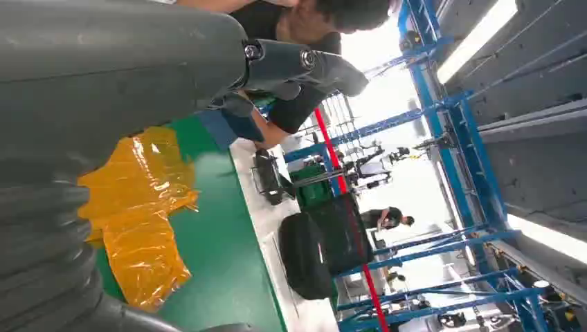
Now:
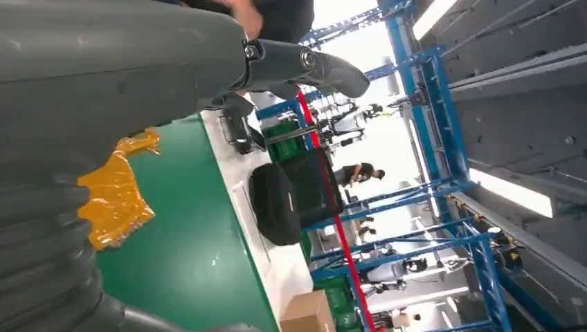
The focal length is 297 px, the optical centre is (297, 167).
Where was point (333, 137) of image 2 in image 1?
[359, 180]
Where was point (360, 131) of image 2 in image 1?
[387, 174]
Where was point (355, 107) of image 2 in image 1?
[381, 150]
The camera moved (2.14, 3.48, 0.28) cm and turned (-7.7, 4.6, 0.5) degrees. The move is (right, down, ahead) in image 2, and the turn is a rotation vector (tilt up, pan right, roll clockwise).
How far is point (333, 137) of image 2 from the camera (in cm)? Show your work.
In image 1: (359, 180)
Lens distortion: small
With the camera's turn undone = (359, 180) rotated by (7.7, -4.6, -0.5) degrees = (335, 140)
Disparity in y = 140 - 137 = 3 px, too small to triangulate
Depth: about 411.7 cm
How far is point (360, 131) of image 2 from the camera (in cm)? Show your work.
In image 1: (387, 174)
Lens distortion: small
With the camera's turn undone = (387, 174) rotated by (7.7, -4.6, -0.5) degrees = (362, 134)
Disparity in y = 134 - 131 = 3 px, too small to triangulate
Depth: about 399.3 cm
